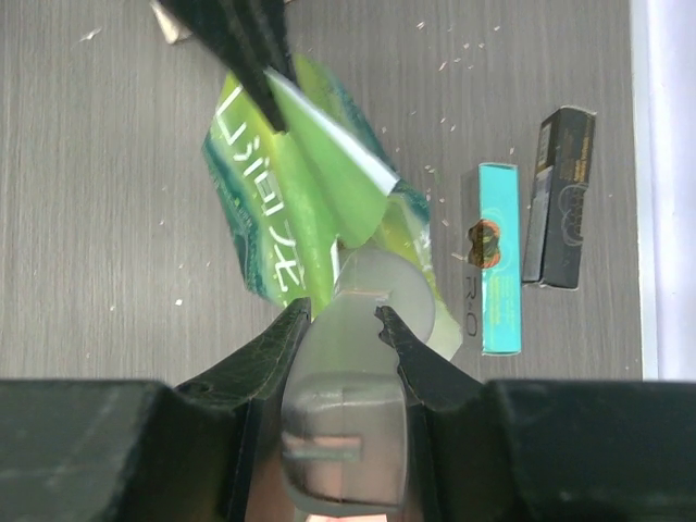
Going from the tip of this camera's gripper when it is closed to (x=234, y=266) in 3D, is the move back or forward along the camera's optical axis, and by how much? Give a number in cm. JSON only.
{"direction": "forward", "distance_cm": 27.8}

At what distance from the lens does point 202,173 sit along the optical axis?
1.402 ft

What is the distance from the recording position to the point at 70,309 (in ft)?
1.33

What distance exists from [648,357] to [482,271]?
9.89 inches

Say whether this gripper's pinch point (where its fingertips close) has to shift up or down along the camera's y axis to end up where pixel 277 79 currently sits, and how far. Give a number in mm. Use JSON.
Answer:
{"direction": "up", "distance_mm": 78}

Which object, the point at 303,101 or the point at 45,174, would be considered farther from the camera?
the point at 45,174

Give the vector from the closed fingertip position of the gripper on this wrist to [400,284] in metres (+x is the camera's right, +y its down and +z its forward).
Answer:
(0.025, -0.007, 0.039)

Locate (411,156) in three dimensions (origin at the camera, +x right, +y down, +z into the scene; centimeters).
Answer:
(6.7, -11.3, 46.0)

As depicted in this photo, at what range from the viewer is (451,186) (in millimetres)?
464

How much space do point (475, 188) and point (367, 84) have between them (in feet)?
0.53

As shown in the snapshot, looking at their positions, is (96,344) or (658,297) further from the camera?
(658,297)

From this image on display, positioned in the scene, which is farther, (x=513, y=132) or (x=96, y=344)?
(x=513, y=132)

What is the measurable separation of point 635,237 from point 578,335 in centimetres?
13.7

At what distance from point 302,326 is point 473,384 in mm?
55

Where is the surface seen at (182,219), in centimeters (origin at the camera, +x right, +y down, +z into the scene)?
(-16.7, -4.1, 42.3)

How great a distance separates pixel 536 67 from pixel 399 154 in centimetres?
19.7

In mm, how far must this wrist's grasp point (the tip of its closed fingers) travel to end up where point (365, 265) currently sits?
44

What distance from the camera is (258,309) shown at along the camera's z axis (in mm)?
429

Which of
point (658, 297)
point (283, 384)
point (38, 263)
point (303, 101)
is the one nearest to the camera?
point (283, 384)

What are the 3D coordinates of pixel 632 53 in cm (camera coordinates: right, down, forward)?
(33.9, -24.8, 50.5)

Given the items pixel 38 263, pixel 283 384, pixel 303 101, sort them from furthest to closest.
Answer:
pixel 38 263
pixel 303 101
pixel 283 384

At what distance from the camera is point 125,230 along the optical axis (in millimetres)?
415

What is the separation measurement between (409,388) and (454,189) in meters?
0.41

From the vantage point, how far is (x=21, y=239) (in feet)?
1.32

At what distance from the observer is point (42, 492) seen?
0.096 feet

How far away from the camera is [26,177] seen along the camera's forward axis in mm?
404

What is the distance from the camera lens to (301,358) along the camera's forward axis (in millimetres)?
103
